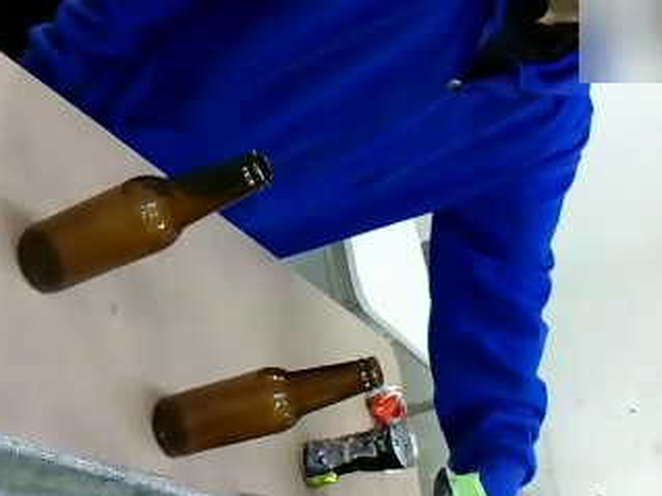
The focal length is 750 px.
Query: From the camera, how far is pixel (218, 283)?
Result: 79.8 cm
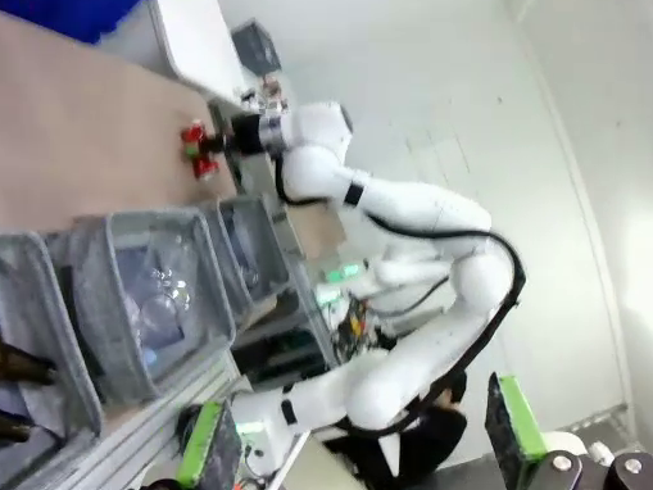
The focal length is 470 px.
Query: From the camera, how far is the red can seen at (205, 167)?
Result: 97.6 cm
